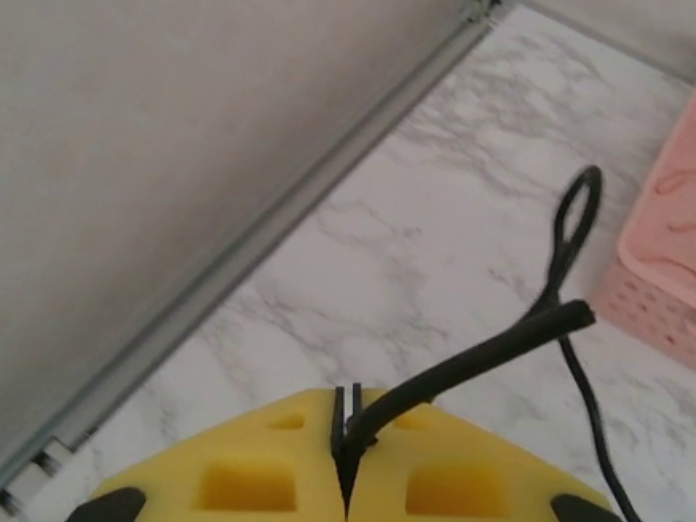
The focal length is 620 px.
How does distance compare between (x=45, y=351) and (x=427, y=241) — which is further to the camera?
(x=427, y=241)

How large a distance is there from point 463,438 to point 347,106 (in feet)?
1.72

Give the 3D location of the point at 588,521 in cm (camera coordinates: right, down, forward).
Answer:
(2.4, 2.6, 6.2)

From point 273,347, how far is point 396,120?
0.25m

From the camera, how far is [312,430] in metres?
0.08

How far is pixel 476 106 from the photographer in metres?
0.59

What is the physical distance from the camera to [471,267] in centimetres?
49.0

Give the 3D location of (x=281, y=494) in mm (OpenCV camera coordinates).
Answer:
(-8, 27, 74)

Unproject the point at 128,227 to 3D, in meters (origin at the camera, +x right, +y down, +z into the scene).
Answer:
(-0.145, -0.022, 0.410)

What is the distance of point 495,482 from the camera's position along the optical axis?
70mm

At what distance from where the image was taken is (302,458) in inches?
2.85

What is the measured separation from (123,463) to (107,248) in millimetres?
137

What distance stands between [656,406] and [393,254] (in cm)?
21.6

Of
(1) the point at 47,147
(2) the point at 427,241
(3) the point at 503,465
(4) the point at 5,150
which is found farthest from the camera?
(2) the point at 427,241

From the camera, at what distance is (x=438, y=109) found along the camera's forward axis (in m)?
0.58

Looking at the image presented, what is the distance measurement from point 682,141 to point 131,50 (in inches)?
19.41

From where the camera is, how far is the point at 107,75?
318 mm

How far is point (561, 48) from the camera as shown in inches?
25.23

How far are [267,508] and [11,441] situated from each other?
0.41m

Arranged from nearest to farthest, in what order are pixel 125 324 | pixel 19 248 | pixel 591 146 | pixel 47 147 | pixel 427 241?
pixel 47 147 < pixel 19 248 < pixel 125 324 < pixel 427 241 < pixel 591 146

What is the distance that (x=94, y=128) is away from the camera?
0.33m

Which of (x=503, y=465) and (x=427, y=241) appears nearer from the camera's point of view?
(x=503, y=465)

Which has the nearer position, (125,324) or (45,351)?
(45,351)
